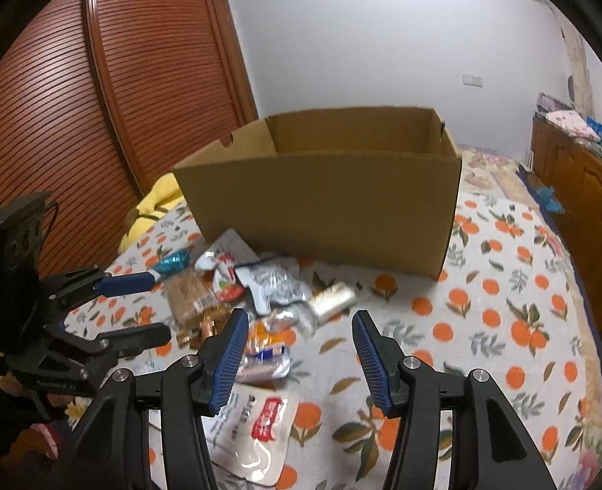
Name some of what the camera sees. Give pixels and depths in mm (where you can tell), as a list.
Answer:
- white pouch (258, 429): 132 mm
- wooden slatted door (87, 106)
- silver pouch (274, 282): 228 mm
- orange-fruit print cloth (505, 306): 165 mm

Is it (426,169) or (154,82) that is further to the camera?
(154,82)

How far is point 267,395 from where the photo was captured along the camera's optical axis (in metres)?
0.158

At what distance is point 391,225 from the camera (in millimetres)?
197

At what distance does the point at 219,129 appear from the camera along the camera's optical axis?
108.9cm

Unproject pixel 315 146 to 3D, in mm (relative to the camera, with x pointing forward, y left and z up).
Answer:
(417, -25, 178)

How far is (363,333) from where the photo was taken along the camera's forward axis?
9.8 centimetres

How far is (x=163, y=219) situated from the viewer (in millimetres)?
449

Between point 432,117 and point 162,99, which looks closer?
point 432,117

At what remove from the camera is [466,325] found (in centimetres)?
16.7

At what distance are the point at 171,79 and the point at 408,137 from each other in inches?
38.99

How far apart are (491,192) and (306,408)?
1.062 meters

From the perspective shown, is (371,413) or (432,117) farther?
(432,117)

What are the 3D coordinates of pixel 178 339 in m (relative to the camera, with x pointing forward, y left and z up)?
(0.208, 0.122, -0.093)

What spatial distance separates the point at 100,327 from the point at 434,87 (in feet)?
7.276

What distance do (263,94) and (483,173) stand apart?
194.9 centimetres

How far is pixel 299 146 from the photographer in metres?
0.429

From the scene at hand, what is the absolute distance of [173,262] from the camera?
28.4 centimetres
